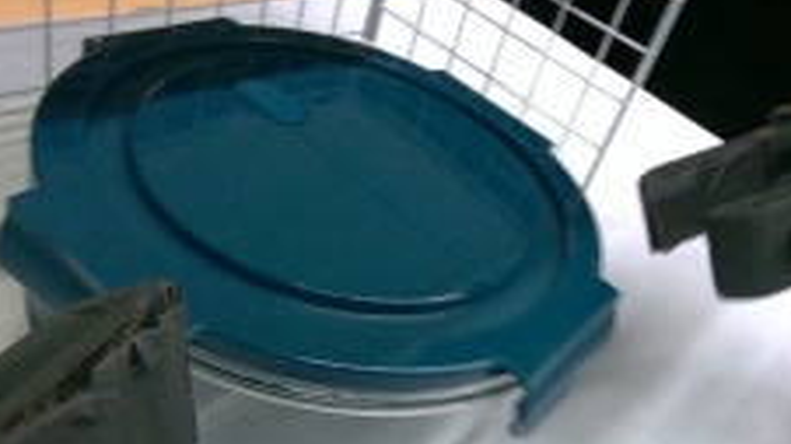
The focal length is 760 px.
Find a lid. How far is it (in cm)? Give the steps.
Pixel: (271, 169)
Edges: (33, 127), (612, 303)
Size in pixels = sqrt((612 - 33)^2 + (303 - 127)^2) = 605 px
Real size: about 15.0 cm
Distance from the camera = focal length * real size / size in pixels = 760 * 15.0 / 605 = 18.8 cm
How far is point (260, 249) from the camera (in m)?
0.17
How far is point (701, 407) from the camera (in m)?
0.31
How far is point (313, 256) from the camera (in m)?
0.18
